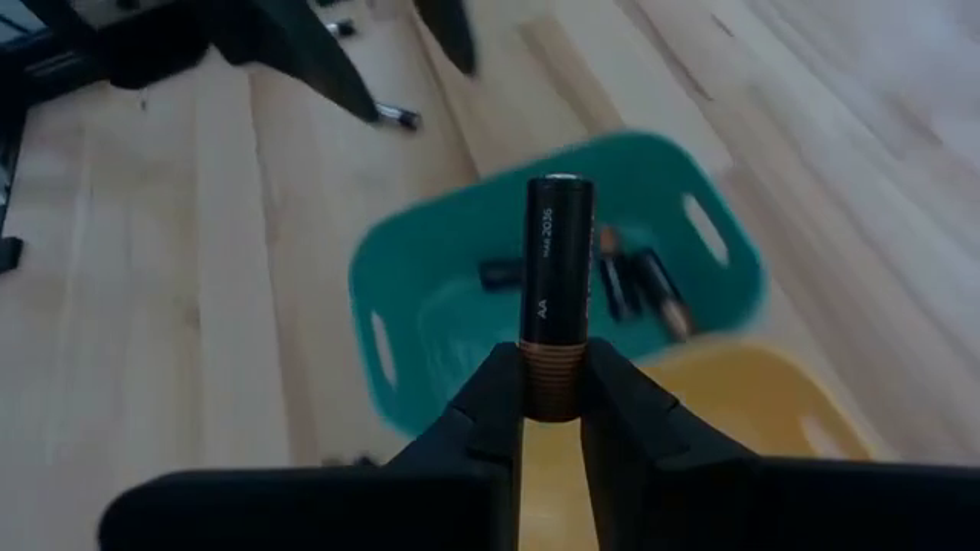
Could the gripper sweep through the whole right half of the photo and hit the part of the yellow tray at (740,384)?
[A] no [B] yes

B

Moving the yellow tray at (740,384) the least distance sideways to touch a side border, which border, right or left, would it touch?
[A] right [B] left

A

